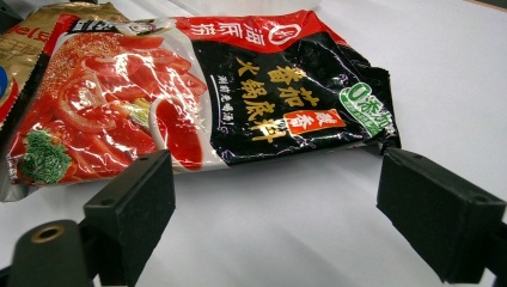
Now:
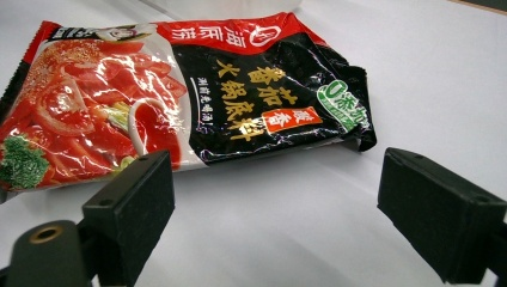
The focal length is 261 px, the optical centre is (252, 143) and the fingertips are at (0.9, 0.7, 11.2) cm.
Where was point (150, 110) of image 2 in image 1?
[170, 108]
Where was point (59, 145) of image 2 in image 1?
[81, 141]
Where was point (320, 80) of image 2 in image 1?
[342, 81]
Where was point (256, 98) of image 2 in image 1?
[277, 98]
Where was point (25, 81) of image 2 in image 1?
[45, 74]
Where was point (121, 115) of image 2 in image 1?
[142, 112]
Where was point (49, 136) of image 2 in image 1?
[71, 132]
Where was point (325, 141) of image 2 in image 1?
[348, 145]
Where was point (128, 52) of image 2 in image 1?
[148, 47]
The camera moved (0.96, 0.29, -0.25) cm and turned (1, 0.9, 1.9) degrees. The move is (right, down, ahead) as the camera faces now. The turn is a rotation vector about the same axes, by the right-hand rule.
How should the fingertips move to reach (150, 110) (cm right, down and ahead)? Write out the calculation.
Same point in image 1: (170, 108)
Lens distortion: small
Without the rotation = (170, 108) rotated by (-1, -0.9, -1.9) degrees = (165, 115)
Shift in x = 165 - 150 = 15 px
Pixels from centre = 165 - 252 = -87 px
Depth = (focal length * move right - pixels from centre * move ahead) / shift = (261 * 0.96 - (-87) * (-0.25)) / 15 = (250.56 - 21.75) / 15 = 228.81 / 15 = 15.3 cm
Right of the camera = (x - centre x) * depth / focal length = (150 - 252) * 15.3 / 261 = -6.0 cm
Down from the camera = (y - centre y) * depth / focal length = (110 - 143) * 15.3 / 261 = -1.9 cm
From the fingertips = (right, down, depth) - fingertips = (-6.0, -1.9, 15.3) - (0.9, 0.7, 11.2) = (-6.9, -2.6, 4.1) cm
If I closed now, would that point be between the fingertips? no
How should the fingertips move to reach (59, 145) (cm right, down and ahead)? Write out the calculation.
Same point in image 1: (81, 141)
Lens distortion: small, but there's too little parallax to triangulate reliably
Depth ≈ 12.3 cm
Right of the camera = (x - centre x) * depth / focal length = (59 - 252) * 12.3 / 261 = -9.1 cm
Down from the camera = (y - centre y) * depth / focal length = (145 - 143) * 12.3 / 261 = 0.1 cm
From the fingertips = (right, down, depth) - fingertips = (-9.1, 0.1, 12.3) - (0.9, 0.7, 11.2) = (-10.0, -0.6, 1.1) cm
If I closed now, would that point be between the fingertips? no
